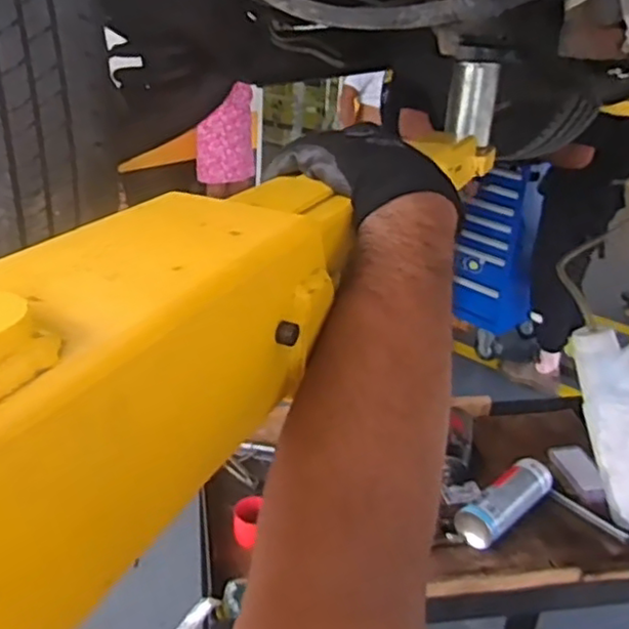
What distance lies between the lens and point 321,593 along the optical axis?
275 mm

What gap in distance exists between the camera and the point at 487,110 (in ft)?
2.838

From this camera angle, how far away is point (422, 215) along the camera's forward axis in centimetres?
39.5

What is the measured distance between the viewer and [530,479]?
1.157m

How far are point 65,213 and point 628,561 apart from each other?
0.987 metres

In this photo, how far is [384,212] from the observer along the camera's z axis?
400 mm

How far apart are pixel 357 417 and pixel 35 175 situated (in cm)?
49.8

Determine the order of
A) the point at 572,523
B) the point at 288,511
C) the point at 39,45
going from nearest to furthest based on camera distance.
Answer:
the point at 288,511
the point at 39,45
the point at 572,523

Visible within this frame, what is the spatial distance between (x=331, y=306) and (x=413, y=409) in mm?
79

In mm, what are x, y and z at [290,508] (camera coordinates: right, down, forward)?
(-11, 88, 302)

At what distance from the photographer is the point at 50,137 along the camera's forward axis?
0.645m

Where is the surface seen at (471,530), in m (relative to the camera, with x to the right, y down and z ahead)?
(0.249, 0.343, 1.073)

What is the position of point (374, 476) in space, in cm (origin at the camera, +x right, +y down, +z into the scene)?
(2.7, 7.3, 30.2)

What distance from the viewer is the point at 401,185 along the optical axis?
1.456 ft

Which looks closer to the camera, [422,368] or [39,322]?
[39,322]

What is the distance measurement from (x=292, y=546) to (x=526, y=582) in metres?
0.808

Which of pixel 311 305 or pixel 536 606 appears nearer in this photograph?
pixel 311 305

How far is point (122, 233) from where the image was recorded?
31.5cm

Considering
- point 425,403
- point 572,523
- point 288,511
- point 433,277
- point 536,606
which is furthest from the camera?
point 572,523

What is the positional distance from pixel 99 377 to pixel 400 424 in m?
0.158

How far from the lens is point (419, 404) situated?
1.110 ft

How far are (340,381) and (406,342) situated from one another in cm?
4.3

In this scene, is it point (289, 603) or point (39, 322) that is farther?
point (289, 603)
